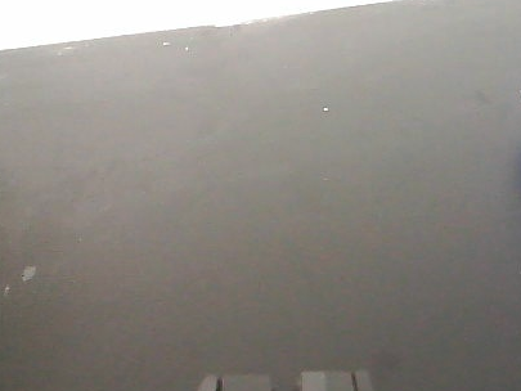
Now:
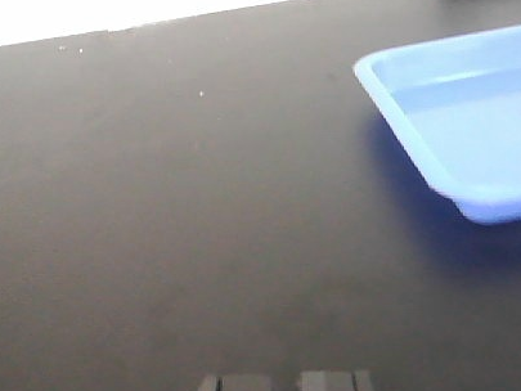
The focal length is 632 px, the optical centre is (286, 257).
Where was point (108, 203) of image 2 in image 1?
[226, 247]
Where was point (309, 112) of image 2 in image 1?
[460, 141]
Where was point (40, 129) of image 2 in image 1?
[145, 142]
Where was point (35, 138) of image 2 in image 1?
[140, 153]
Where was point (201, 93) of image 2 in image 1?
[325, 108]
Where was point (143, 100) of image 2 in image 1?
[258, 113]
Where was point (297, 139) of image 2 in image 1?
[451, 177]
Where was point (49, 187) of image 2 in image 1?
[157, 218]
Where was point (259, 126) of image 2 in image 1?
[399, 156]
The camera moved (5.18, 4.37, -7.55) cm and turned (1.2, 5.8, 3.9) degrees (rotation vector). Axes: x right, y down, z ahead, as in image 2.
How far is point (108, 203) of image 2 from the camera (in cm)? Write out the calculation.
In image 1: (226, 247)
Lens distortion: small
Without the rotation = (226, 247) rotated by (-1.2, -5.8, -3.9) degrees = (161, 267)
Parallax in y = 267 − 203 = 64 px
Pixels from centre = 267 − 257 = 10 px
Depth = (focal length × move down − pixels from centre × move ahead) ÷ parallax = (632 × 4.37 − 10 × (-7.55)) ÷ 64 = (2761.84 − (-75.5)) ÷ 64 = 2837.34 ÷ 64 = 44.3 cm
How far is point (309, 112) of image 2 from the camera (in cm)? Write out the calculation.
In image 1: (460, 141)
Lens distortion: small
Without the rotation = (460, 141) rotated by (-1.2, -5.8, -3.9) degrees = (385, 148)
Parallax in x = 385 − 309 = 76 px
Pixels from centre = 385 − 286 = 99 px
Depth = (focal length × move right − pixels from centre × move ahead) ÷ parallax = (632 × 5.18 − 99 × (-7.55)) ÷ 76 = (3273.76 − (-747.45)) ÷ 76 = 4021.21 ÷ 76 = 52.9 cm
